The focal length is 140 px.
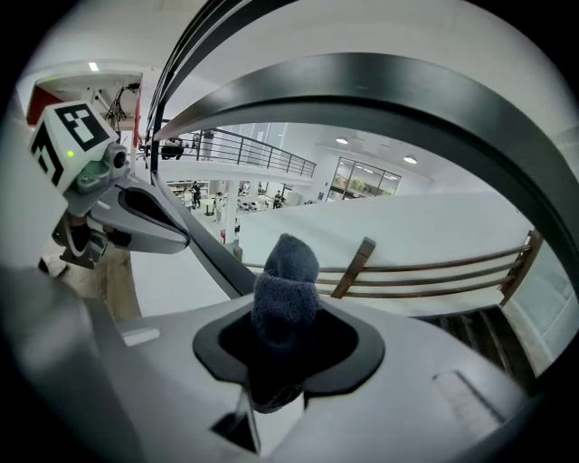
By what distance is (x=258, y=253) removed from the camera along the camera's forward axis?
2426 millimetres

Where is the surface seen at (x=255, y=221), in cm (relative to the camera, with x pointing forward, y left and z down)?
(232.1, 64.5, -13.7)

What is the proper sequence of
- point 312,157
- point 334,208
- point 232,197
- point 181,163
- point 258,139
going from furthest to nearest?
point 312,157 → point 258,139 → point 232,197 → point 181,163 → point 334,208

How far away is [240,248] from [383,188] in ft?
23.196

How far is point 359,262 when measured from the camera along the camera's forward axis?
135.2 centimetres

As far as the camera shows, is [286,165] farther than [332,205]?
Yes

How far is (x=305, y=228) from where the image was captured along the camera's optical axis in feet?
5.856

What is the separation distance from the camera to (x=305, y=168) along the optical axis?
23.187 ft

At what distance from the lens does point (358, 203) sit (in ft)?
4.455

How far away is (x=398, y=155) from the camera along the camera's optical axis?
15.144 feet

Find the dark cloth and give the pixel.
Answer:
(285,289)

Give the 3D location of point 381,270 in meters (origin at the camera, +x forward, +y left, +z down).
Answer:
(1.278, -0.945, 0.448)

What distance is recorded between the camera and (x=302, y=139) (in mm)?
5727

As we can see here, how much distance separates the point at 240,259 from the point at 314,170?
6700mm

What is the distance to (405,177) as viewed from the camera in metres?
5.244

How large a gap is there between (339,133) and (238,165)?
5117 mm

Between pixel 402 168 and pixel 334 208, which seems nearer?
pixel 334 208

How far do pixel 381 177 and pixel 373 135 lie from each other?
97.94 inches
